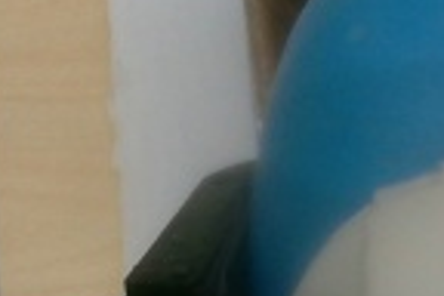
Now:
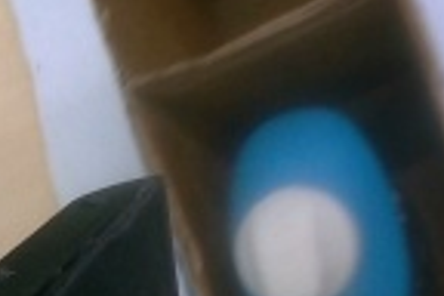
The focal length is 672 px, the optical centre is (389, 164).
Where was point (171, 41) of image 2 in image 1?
out of view
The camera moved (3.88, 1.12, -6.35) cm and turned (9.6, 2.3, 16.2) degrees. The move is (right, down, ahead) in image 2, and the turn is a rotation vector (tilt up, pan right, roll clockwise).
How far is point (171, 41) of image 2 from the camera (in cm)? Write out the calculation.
Same point in image 1: out of view, so can't triangulate
Depth by eye ≈ 28.6 cm
